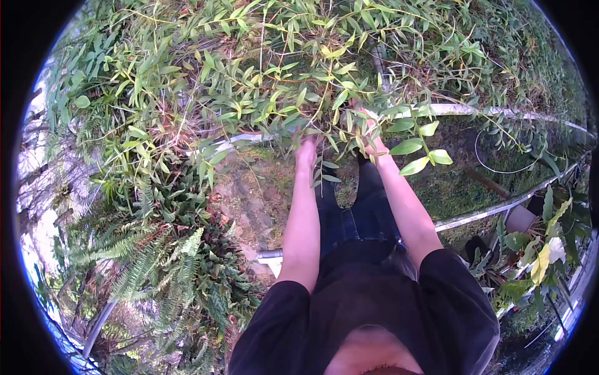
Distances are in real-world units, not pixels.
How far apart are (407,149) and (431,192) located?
1453 millimetres

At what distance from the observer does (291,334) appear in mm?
210

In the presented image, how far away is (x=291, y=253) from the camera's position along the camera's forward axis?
395 mm

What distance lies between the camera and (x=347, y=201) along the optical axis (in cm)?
139.7

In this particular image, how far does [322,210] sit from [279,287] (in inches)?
13.88

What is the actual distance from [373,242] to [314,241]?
0.604ft

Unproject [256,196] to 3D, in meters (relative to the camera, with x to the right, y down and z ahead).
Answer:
(-0.399, 0.033, 1.380)

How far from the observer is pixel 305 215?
0.450 metres

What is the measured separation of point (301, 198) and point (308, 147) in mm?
139

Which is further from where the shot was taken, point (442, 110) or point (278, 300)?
point (442, 110)

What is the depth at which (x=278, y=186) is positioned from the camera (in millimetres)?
1346

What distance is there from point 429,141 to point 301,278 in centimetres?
128.4

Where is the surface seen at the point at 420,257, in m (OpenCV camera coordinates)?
(0.238, 0.141, 0.352)

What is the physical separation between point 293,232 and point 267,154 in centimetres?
94.3

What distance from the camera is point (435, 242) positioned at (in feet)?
1.137

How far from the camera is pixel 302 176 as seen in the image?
0.493m

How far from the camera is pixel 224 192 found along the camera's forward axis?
4.460 ft

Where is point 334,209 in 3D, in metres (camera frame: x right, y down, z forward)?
(0.079, 0.060, 0.643)

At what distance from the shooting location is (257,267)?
166.3 cm
